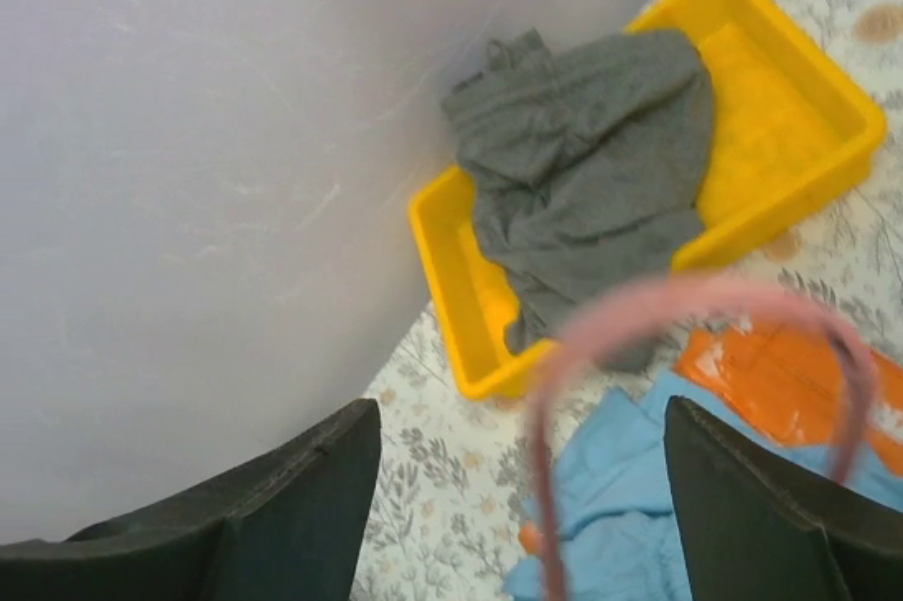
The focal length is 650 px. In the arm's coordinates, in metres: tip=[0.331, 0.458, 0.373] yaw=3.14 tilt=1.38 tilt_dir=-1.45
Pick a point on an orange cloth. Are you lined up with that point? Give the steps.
Orange cloth: at (775, 372)
Where the gripper would land if lowered straight down: (825, 568)
Gap right in the image ≈ -0.001 m
Gap up in the image ≈ 0.119 m
Image right, in the arm's axes = (cos(yaw), sin(yaw)) = (cos(3.14), sin(3.14)) = (-1.000, 0.002)
Image up, in the arm's axes = (-sin(yaw), cos(yaw)) = (-0.002, -1.000)
Move = gap right × image right + gap up × image up = -0.001 × (-1.000, 0.002) + 0.119 × (-0.002, -1.000) = (0.001, -0.119) m
New position = tip + move = (0.331, 0.458) + (0.001, -0.119) = (0.332, 0.339) m
Distance to move = √(0.001² + (-0.119)²) = 0.119 m
Lined up (within 0.02 m)? 0.119 ≥ 0.02, so no
